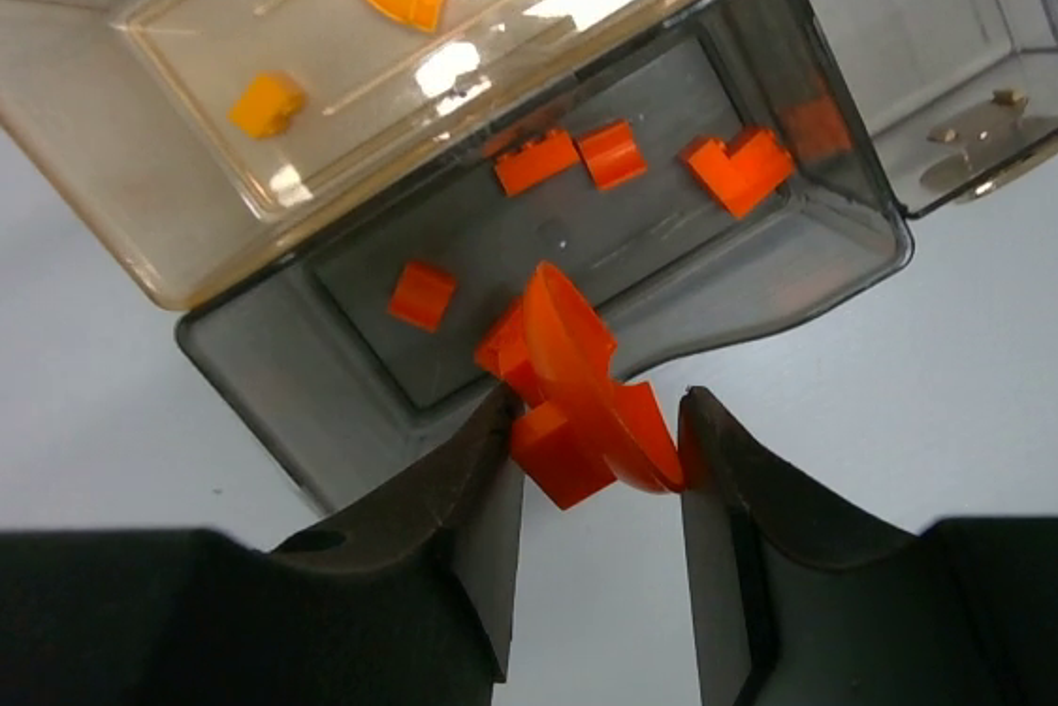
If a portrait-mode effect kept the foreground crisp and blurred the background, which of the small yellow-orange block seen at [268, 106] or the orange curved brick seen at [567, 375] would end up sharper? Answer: The orange curved brick.
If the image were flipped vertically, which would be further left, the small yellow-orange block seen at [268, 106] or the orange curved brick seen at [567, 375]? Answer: The small yellow-orange block.
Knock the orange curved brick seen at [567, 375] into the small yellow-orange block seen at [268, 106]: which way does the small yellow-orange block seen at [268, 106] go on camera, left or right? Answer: Left.
